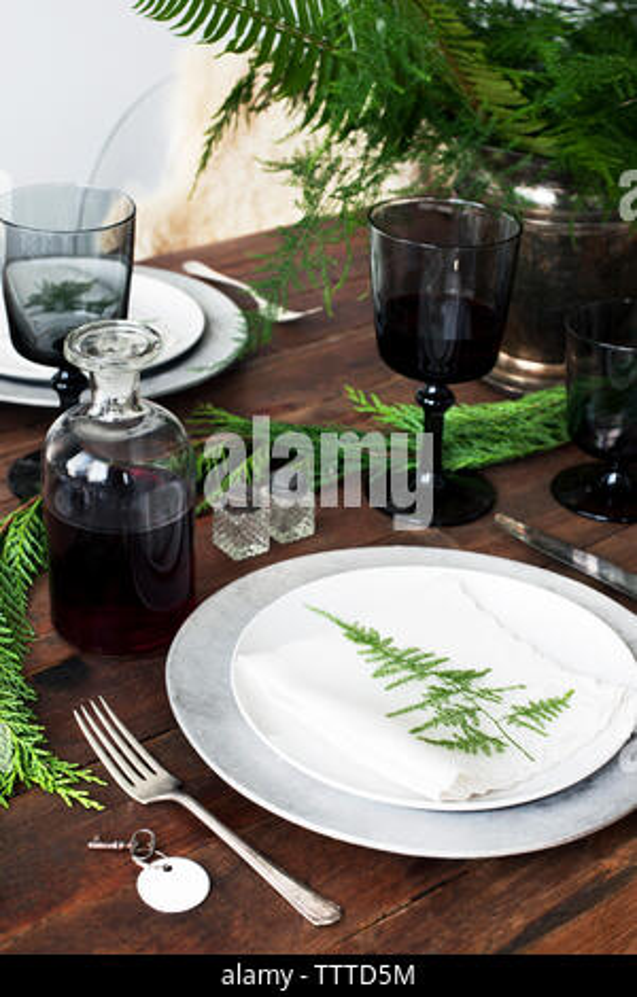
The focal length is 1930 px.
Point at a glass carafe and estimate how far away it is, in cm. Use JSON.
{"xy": [117, 499], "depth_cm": 107.5}
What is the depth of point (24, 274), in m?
1.214
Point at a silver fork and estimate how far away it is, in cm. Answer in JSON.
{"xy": [168, 788], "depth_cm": 100.1}
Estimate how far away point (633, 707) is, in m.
1.034
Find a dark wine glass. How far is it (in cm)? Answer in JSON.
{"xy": [442, 317], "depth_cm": 120.1}
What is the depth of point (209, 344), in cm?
141.8
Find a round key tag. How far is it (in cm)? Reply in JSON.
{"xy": [173, 885], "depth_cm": 94.9}
